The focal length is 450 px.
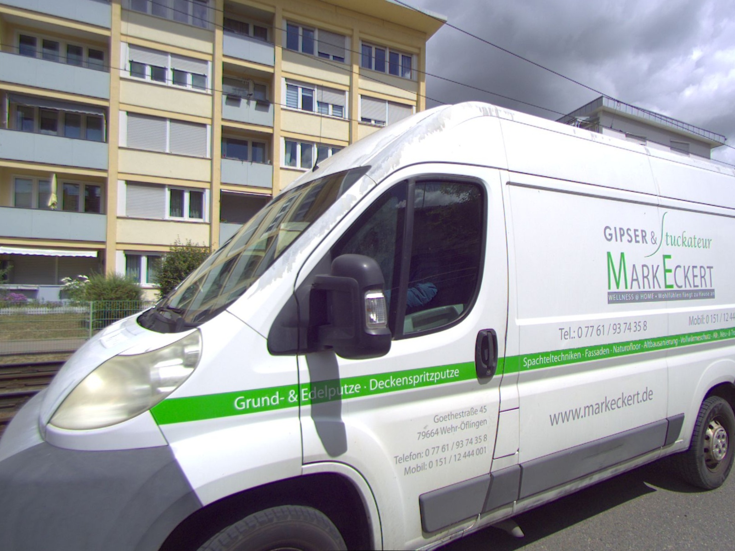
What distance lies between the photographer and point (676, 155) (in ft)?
10.8

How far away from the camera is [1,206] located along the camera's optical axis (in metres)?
16.3

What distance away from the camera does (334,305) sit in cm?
251

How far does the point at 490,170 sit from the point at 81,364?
937 cm

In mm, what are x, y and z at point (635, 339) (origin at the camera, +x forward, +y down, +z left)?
(2765, 384, -1675)

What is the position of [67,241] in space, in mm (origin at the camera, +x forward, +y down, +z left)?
(17108, -1213, 11032)

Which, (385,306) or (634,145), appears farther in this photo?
(634,145)

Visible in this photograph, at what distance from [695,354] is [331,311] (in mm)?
2631

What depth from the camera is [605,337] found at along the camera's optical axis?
2.59 meters

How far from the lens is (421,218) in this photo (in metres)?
4.03

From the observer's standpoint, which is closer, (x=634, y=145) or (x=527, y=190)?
(x=527, y=190)

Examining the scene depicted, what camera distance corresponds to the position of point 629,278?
9.06ft

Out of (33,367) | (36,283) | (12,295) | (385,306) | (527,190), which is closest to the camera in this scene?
(385,306)

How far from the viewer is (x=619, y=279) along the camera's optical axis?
2700 millimetres

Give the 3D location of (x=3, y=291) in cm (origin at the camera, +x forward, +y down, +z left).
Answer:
(1462, 48, 1140)

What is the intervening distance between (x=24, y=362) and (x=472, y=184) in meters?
9.61

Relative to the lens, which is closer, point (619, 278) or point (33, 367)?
point (619, 278)

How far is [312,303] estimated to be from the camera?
2865 millimetres

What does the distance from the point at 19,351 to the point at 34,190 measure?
34.7ft

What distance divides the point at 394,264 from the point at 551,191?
5.82 ft

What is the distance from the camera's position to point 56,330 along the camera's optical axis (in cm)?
1253

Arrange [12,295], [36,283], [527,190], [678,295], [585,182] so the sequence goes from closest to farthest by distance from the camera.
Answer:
[527,190]
[585,182]
[678,295]
[12,295]
[36,283]

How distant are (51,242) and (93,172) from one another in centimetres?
307
